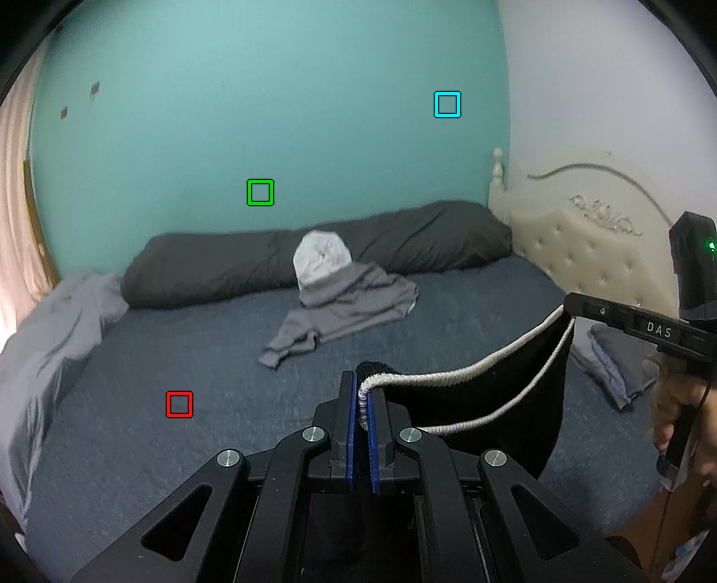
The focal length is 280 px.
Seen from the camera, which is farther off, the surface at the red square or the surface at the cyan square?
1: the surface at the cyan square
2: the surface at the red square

1

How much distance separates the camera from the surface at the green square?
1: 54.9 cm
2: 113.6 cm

2

